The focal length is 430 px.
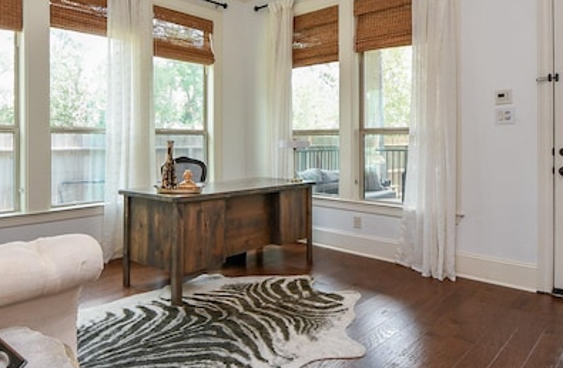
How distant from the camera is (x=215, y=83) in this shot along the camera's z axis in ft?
16.6

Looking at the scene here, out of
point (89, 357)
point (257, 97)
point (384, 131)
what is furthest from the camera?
point (257, 97)

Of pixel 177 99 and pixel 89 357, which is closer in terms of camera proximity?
pixel 89 357

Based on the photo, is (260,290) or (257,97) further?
(257,97)

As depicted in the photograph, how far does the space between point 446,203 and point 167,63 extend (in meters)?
3.13

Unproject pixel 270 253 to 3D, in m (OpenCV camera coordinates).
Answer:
(-0.14, 0.72, 4.54)

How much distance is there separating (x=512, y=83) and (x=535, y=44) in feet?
1.04

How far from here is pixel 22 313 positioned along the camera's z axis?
1209 millimetres

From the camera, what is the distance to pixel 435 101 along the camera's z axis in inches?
153

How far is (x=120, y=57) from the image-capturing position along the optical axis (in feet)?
12.7

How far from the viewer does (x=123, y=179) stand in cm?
396

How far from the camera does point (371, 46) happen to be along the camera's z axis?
435 cm

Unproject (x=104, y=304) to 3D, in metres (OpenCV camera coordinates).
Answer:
(-1.25, 0.85, 2.91)

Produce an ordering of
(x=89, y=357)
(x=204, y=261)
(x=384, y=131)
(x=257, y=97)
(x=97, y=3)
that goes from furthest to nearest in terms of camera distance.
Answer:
(x=257, y=97), (x=384, y=131), (x=97, y=3), (x=204, y=261), (x=89, y=357)

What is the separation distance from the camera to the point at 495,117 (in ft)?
12.3

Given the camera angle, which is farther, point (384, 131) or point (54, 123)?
point (384, 131)

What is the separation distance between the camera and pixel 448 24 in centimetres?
381

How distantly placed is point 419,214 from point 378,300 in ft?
3.44

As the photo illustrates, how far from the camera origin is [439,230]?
3880mm

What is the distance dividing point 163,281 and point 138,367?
1.36 m

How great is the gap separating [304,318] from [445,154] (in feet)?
6.33

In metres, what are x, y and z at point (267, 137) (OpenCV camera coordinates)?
(-0.20, -0.58, 5.24)

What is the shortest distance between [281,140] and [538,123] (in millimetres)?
2400
